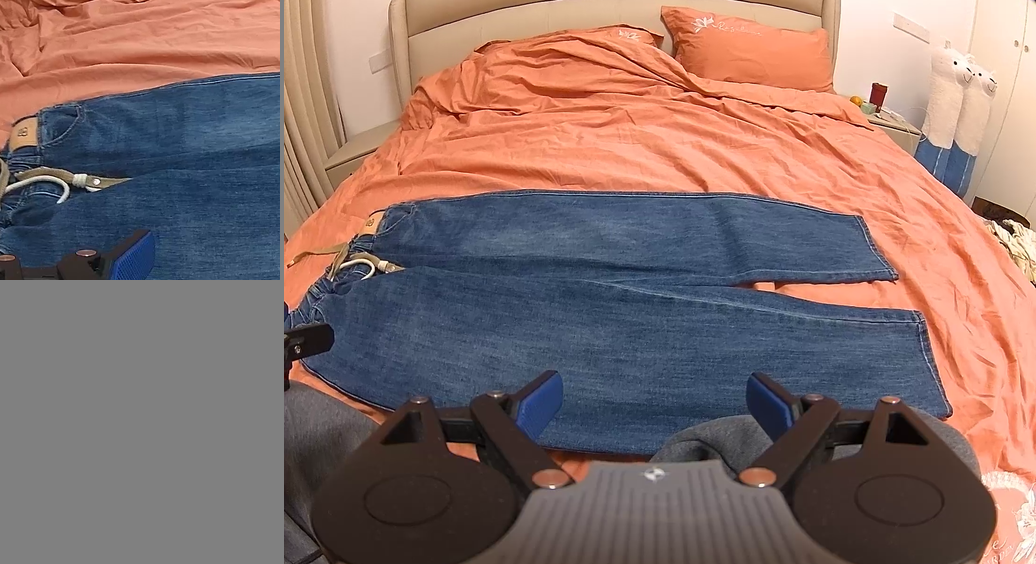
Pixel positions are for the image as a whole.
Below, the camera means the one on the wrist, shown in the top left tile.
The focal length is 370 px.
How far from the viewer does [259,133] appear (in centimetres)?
41.6

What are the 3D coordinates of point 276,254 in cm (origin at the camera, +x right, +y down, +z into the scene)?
(11.3, 9.8, 28.8)

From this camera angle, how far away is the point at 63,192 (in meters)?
0.383

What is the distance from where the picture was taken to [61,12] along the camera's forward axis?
0.910 metres

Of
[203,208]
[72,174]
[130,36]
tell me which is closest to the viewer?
[203,208]

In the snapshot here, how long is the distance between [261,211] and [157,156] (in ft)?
0.459

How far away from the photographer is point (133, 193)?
0.359m

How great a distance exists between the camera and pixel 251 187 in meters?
0.341

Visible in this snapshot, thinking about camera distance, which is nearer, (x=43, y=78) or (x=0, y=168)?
(x=0, y=168)

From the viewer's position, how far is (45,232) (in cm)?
35.1

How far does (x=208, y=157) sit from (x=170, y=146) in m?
0.050

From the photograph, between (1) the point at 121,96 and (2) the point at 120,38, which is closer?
(1) the point at 121,96

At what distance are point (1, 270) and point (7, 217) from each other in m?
0.301

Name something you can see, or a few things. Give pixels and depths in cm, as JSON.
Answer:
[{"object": "white drawstring", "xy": [79, 180], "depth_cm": 39.8}]

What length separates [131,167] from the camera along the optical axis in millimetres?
411

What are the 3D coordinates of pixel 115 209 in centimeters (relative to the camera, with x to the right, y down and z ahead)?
(-2.5, 6.6, 35.4)

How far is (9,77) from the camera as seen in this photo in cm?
67.7

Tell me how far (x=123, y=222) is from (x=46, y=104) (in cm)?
28.6
